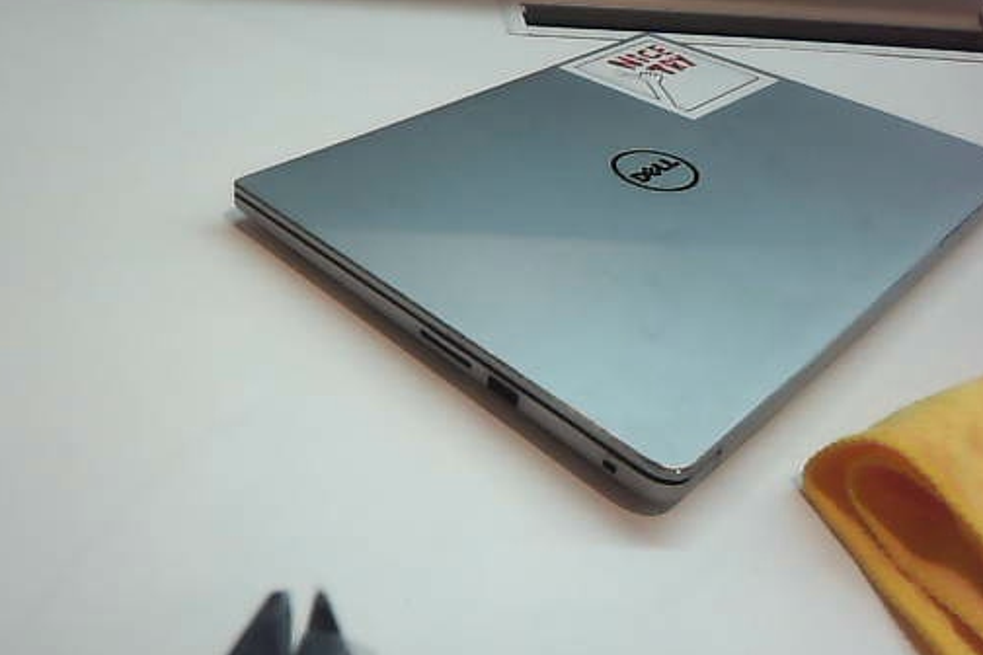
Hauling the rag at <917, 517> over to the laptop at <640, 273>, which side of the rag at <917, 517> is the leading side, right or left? Left.
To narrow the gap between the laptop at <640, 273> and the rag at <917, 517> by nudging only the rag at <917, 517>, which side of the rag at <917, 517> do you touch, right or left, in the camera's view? Right.
